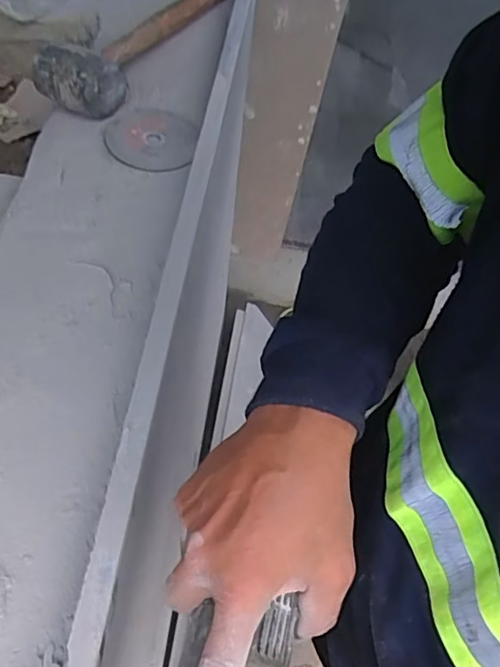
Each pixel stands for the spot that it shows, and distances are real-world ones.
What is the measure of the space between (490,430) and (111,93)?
555 mm

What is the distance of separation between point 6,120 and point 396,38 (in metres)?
0.82

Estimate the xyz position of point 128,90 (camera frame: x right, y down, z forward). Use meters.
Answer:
(-0.142, -0.281, 0.653)

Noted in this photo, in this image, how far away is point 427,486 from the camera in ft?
0.91

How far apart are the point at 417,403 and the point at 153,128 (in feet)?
1.54

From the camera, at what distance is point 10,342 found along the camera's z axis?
449 millimetres

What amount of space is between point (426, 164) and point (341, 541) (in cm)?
21.6

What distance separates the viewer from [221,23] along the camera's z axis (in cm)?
81.9

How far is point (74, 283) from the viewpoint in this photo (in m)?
0.49

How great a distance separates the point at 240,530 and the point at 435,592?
0.11 m

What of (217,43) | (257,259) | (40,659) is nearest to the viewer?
(40,659)

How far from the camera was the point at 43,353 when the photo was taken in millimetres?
451

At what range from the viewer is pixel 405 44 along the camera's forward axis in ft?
4.03

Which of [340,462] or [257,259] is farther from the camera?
[257,259]

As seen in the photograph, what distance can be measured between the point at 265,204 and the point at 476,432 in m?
1.23

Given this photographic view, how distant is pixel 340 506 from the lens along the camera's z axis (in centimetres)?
27.9

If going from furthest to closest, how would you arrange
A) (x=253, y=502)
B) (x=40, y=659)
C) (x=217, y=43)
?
(x=217, y=43), (x=40, y=659), (x=253, y=502)

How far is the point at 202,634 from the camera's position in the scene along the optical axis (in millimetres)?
270

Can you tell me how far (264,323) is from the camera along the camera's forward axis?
5.038ft

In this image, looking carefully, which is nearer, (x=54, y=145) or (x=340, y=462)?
(x=340, y=462)

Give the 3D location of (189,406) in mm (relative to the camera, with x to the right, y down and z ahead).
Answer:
(-174, 209, 1547)

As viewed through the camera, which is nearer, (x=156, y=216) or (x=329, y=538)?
(x=329, y=538)

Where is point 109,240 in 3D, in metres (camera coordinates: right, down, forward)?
(-0.136, -0.089, 0.532)
